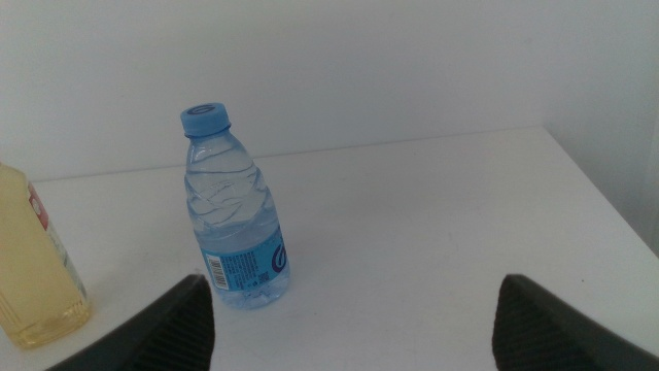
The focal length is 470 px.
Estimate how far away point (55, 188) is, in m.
0.651
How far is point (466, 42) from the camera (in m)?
0.567
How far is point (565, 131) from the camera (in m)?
0.619
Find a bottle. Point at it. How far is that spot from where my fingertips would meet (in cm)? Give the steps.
Where the fingertips would meet: at (355, 309), depth ≈ 11.9 cm
Bottle: at (232, 210), depth ≈ 34.1 cm
Forward = object depth − fingertip depth = 34.1 − 11.9 = 22.2 cm
Right of the fingertips ≈ -7.8 cm
Down from the fingertips ≈ -1.3 cm
Total distance = √(forward² + right² + down²) = √(22.2² + (-7.8)² + (-1.3)²) = 23.6 cm
